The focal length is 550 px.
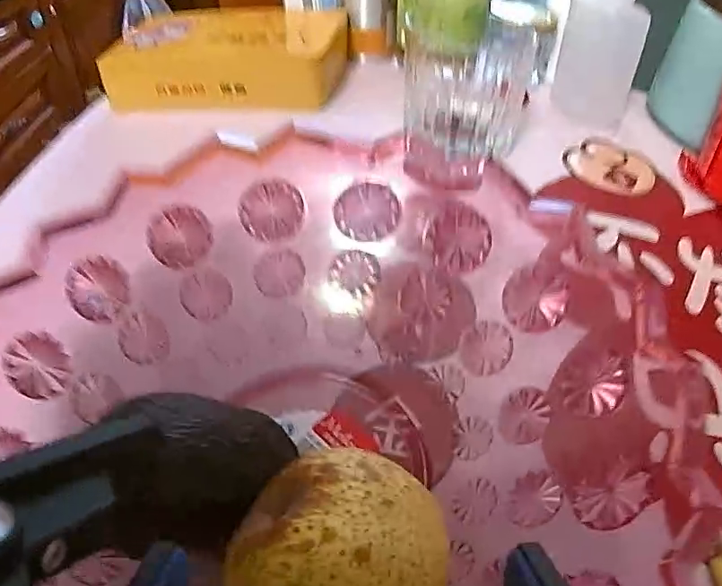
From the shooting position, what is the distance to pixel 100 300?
0.218m

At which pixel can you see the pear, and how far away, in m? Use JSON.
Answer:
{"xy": [338, 566], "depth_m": 0.124}

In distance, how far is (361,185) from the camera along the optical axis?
0.249 m

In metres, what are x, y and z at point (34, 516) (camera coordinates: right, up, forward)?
(-0.045, -0.028, 0.060)

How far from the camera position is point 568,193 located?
33.7 centimetres

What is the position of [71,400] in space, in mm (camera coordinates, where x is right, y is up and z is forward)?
(-117, -39, 196)

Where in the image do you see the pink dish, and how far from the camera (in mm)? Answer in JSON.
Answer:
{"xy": [202, 255], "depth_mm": 242}

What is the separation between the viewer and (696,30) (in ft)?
1.121

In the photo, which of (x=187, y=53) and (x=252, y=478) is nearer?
(x=252, y=478)

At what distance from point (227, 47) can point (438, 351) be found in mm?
284

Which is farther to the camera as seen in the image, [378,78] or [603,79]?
[378,78]

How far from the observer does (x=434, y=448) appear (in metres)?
0.216

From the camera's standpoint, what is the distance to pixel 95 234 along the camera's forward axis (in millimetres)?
222

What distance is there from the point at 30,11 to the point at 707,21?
137.2 centimetres

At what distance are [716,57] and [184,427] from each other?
0.435 metres

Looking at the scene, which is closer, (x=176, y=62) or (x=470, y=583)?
(x=470, y=583)

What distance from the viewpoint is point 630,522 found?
0.485 feet

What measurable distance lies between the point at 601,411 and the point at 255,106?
32.2cm

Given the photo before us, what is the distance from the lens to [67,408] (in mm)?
193
